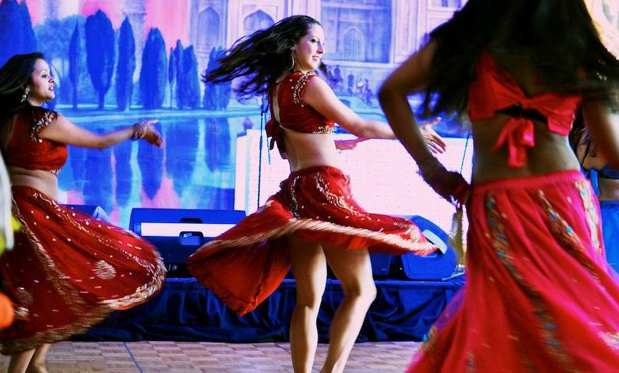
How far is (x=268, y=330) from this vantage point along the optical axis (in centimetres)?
605

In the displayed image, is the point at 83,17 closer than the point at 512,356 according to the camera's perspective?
No

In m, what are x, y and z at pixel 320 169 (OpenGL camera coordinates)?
(0.04, 0.06, -3.48)

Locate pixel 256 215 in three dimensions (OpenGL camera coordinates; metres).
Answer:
(-0.20, -0.11, -3.52)

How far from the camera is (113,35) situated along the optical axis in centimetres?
737

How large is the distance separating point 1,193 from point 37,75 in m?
2.47

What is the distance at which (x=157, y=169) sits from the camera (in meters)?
7.42

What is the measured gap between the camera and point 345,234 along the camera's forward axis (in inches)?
131

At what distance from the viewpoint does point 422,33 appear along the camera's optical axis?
798 cm

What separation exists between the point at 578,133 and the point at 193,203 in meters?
4.13

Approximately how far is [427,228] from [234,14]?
2412 millimetres

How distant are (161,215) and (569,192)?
4.47 m

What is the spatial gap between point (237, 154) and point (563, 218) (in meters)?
5.64

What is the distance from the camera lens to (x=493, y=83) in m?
2.08

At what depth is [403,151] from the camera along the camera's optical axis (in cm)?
756

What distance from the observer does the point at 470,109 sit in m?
2.18

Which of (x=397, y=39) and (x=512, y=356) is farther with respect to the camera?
(x=397, y=39)

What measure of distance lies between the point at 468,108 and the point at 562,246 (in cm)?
40

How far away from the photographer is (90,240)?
3.68 m

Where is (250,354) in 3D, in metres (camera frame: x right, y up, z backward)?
(-0.34, -0.96, -5.35)

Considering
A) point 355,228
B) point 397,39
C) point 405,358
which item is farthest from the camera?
point 397,39

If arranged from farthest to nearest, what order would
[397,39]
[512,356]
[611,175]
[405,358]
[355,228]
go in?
[397,39], [405,358], [611,175], [355,228], [512,356]

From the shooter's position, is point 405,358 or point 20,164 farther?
point 405,358
